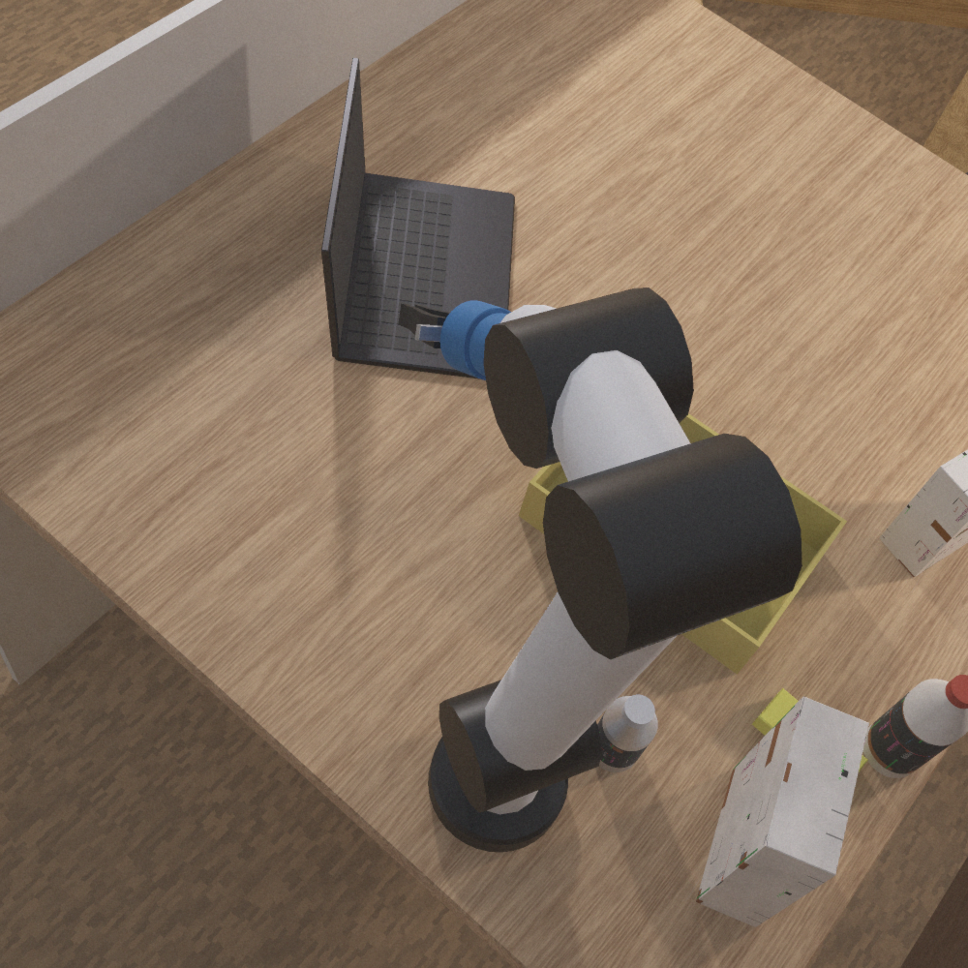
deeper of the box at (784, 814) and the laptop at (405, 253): laptop
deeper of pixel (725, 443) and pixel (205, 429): pixel (205, 429)
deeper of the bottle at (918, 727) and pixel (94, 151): pixel (94, 151)
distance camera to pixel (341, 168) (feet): 4.6
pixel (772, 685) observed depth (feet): 4.5
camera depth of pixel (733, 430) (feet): 5.0
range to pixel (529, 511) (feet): 4.6
